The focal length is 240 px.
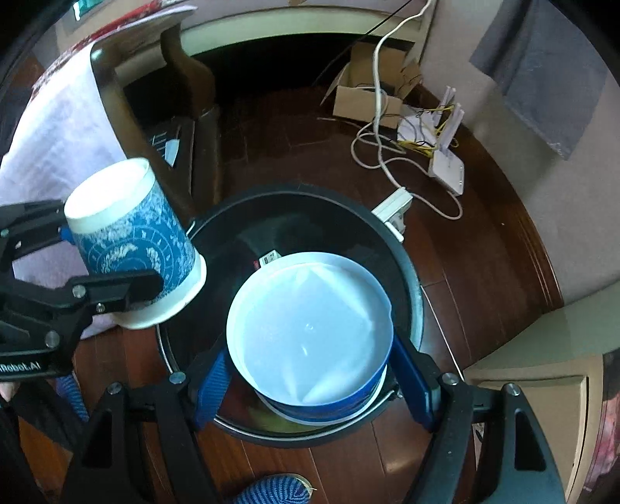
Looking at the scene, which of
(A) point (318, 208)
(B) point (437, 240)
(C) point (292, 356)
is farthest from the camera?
(B) point (437, 240)

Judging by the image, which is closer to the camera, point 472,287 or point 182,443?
point 182,443

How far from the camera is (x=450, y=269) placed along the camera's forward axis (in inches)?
18.13

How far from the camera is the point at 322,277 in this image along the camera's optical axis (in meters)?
0.104

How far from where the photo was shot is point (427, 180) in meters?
0.544

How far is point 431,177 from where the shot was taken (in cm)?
52.5

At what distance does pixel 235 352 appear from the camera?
0.083 metres

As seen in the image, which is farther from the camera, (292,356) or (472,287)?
(472,287)

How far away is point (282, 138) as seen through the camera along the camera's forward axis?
0.599 meters

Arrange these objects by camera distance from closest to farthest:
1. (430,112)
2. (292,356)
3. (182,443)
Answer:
1. (182,443)
2. (292,356)
3. (430,112)

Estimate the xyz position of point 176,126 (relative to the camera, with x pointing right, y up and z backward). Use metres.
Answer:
(-0.391, 0.401, -0.508)

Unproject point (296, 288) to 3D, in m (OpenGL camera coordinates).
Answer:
(-0.007, -0.009, -0.101)

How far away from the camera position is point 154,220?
87mm

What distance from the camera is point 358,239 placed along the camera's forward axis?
9.31 inches

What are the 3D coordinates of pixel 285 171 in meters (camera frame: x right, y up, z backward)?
(-0.067, 0.234, -0.551)

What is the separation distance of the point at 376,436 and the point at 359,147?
681 millimetres

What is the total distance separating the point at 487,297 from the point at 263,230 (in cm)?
50.2

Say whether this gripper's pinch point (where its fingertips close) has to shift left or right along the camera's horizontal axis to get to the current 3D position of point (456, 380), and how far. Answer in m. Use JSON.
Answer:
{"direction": "right", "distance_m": 0.050}

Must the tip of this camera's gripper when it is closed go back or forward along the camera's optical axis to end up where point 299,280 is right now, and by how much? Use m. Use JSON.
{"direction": "back", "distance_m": 0.026}

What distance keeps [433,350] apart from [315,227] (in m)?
0.339

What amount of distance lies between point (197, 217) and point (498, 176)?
75.2 cm

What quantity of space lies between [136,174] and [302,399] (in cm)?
11.2

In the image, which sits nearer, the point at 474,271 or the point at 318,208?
the point at 318,208

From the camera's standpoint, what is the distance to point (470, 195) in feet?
1.763

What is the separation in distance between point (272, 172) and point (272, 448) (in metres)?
0.603

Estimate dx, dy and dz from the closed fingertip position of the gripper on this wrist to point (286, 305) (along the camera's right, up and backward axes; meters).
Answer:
(-0.012, 0.021, 0.033)

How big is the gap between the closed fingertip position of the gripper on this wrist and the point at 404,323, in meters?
0.095
